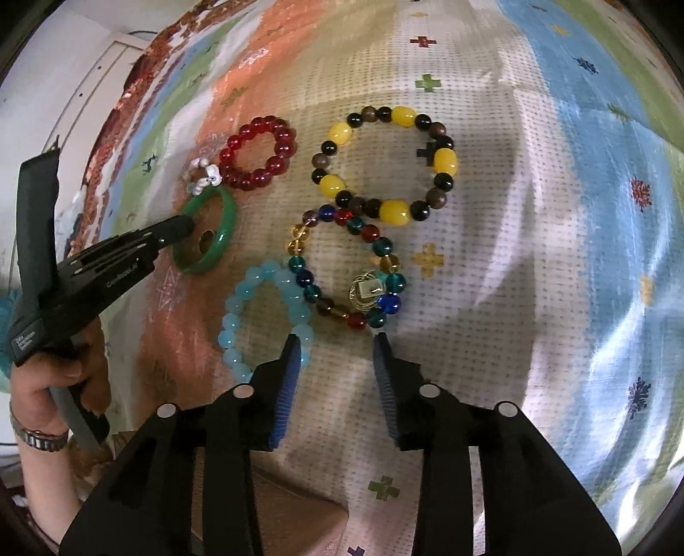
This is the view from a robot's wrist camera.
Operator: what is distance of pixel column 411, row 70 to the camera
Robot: It's about 12.9 cm away.
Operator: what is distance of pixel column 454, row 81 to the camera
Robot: It's about 11.7 cm away.
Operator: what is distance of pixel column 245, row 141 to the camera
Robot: It's about 18.1 cm away.
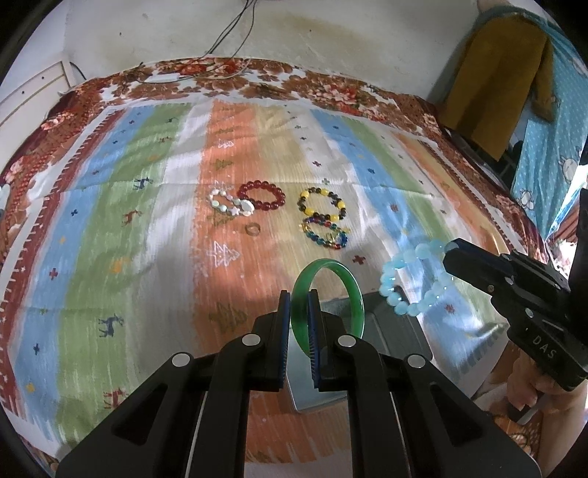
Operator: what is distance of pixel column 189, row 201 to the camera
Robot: It's about 31.3 cm away.
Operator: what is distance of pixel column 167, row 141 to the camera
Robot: It's about 39.6 cm away.
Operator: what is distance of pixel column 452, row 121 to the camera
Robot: It's about 89.0 cm away.
